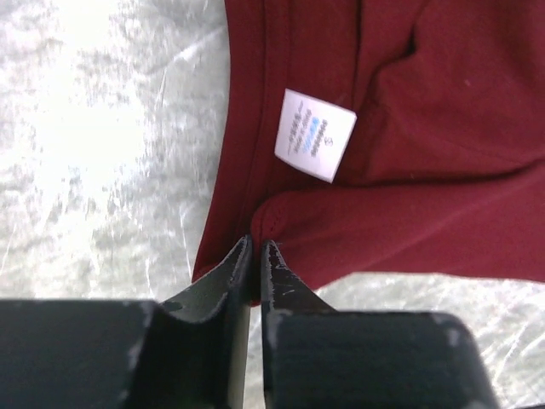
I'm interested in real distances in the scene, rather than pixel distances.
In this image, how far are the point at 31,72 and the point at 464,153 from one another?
7.72 inches

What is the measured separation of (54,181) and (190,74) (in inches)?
3.03

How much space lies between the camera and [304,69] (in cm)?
14.2

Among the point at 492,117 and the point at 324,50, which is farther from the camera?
the point at 492,117

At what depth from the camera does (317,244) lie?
0.170 metres

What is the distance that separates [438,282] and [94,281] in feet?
0.744

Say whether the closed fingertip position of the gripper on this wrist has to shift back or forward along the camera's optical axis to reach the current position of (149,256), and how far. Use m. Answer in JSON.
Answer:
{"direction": "forward", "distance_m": 0.028}

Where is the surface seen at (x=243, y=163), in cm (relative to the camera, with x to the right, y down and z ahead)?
(-1.3, -2.0, 15.6)

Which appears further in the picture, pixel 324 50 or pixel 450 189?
pixel 450 189

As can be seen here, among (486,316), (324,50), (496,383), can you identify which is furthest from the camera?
(496,383)

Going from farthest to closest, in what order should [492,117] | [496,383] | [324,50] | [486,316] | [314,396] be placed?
[496,383]
[486,316]
[492,117]
[324,50]
[314,396]

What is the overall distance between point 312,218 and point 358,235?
1.10 inches

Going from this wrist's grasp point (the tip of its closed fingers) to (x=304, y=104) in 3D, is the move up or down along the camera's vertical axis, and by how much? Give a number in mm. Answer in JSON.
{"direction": "up", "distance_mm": 61}

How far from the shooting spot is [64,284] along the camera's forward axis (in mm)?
174

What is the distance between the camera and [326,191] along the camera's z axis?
0.165m

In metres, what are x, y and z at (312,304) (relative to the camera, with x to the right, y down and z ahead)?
(0.010, 0.023, 0.080)

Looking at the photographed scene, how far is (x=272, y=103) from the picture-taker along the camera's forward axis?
0.146 m

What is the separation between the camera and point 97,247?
6.61 inches

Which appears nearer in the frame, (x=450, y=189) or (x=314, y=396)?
(x=314, y=396)

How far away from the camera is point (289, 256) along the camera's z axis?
0.167 meters

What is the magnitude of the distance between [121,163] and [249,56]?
0.242ft

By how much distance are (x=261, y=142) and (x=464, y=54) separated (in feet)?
0.324

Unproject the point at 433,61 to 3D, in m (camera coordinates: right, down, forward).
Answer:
(0.072, -0.064, 0.145)

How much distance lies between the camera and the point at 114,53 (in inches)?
5.09

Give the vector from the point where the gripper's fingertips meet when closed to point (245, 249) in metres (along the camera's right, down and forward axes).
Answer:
(-0.004, -0.001, -0.021)

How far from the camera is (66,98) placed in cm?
13.3

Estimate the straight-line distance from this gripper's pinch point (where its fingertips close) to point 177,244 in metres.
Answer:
0.052
